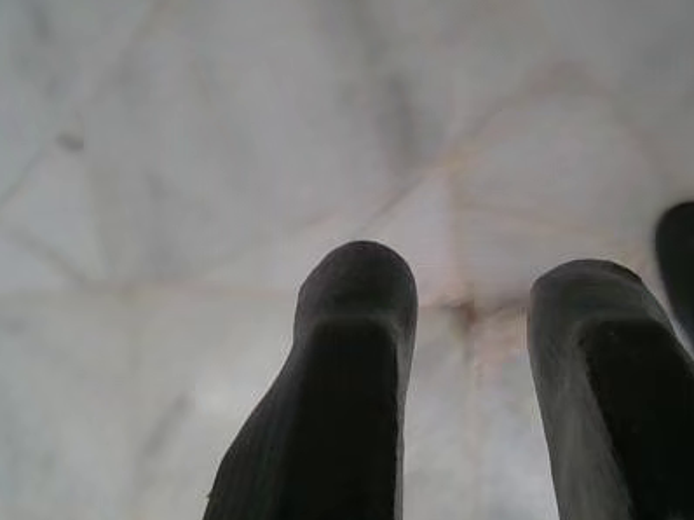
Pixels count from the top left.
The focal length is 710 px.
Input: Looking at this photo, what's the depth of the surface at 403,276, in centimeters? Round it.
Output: 11 cm.
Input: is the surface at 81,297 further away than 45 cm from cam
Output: Yes.
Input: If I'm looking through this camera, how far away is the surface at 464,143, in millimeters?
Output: 638 mm.
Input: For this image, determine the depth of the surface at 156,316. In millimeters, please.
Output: 767 mm.
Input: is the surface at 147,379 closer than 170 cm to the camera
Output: Yes.
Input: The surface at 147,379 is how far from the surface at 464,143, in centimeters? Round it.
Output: 42 cm.
